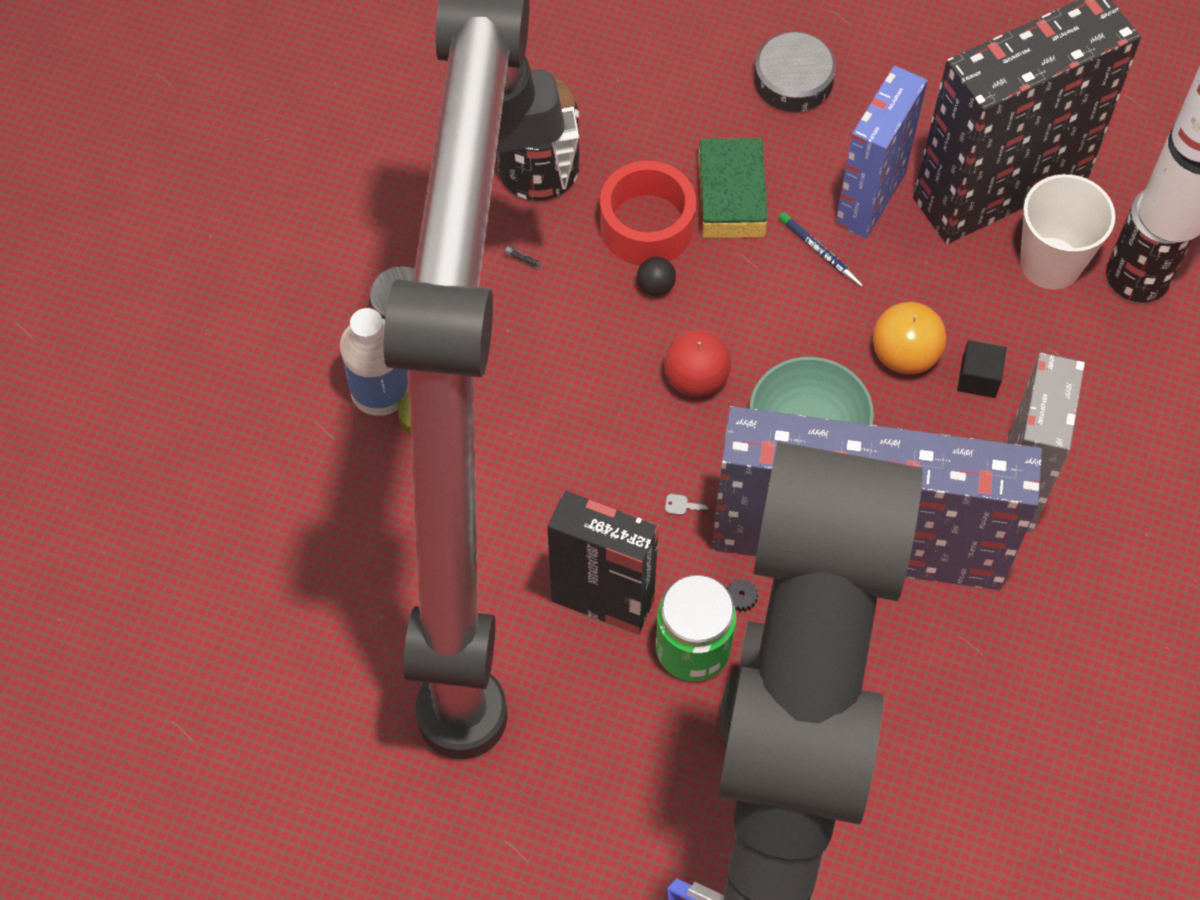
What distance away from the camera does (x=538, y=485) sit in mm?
2011

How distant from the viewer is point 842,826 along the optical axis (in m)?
1.861

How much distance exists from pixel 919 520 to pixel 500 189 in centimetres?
59.9

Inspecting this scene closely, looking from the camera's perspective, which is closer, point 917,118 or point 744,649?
point 744,649

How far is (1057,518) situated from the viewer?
199.5 centimetres

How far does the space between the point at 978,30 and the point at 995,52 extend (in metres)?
0.318

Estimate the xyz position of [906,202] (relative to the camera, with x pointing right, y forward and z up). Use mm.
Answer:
(318, 2155, 257)

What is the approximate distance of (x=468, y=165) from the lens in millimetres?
1549

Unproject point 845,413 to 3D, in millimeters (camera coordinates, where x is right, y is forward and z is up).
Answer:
(241, 2036, 36)

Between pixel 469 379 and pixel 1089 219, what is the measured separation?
84.9 cm

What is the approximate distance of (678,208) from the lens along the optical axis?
7.044 feet

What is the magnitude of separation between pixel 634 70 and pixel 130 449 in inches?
26.45

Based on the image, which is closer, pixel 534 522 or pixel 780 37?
pixel 534 522

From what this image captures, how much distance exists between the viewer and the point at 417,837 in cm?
185.6

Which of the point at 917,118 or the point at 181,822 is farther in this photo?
the point at 917,118

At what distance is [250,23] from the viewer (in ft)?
7.406

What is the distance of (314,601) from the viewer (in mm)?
1957

